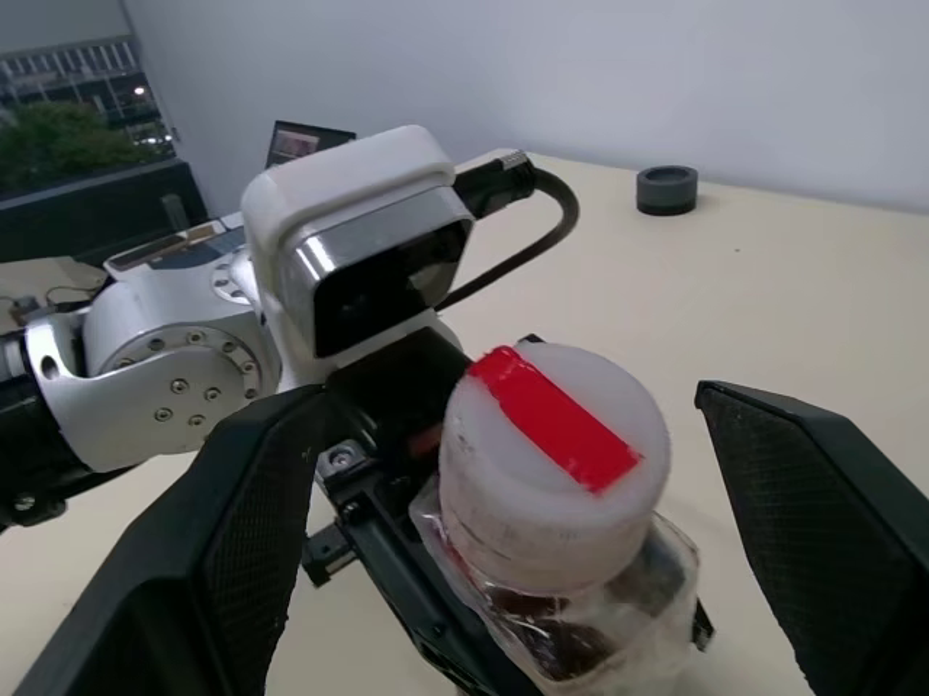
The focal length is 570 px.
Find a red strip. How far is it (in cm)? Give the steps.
Location: (575, 441)
Endpoints: (479, 360), (620, 478)
Span in pixels = √((620 - 479)² + (478 - 360)²) = 184 px
Actual span ≈ 3.6 cm
Distance from the camera = focal length × actual span / span in pixels = 570 × 3.6 / 184 = 11.2 cm
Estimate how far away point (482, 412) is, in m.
0.11
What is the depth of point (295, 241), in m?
0.12
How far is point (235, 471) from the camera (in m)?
0.07
